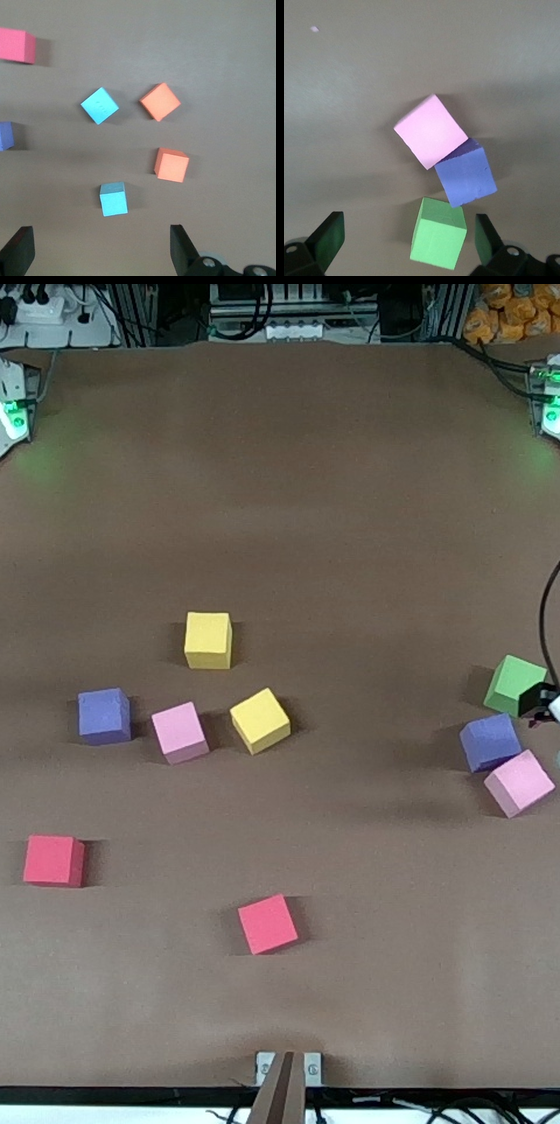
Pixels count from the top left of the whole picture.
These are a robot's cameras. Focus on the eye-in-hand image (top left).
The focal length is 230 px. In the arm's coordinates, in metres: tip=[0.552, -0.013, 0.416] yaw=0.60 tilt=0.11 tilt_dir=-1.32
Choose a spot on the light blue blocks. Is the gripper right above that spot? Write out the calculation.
Light blue blocks: at (113, 198)
Where the gripper would land: (117, 131)
Error right in the picture: about -0.011 m
Error up in the picture: about -0.152 m
Picture right, in the arm's axes = (cos(yaw), sin(yaw)) = (cos(0.60), sin(0.60)) = (0.825, 0.565)
Picture up, in the arm's axes = (-sin(yaw), cos(yaw)) = (-0.565, 0.825)
Move = error right * picture right + error up * picture up = -0.011 * (0.825, 0.565) + (-0.152) * (-0.565, 0.825) = (0.077, -0.132) m
New position = tip + move = (0.552, -0.013) + (0.077, -0.132) = (0.629, -0.145) m
Distance to move = sqrt(0.077^2 + (-0.132)^2) = 0.153 m
Lined up (within 0.02 m)? 0.153 >= 0.02, so no
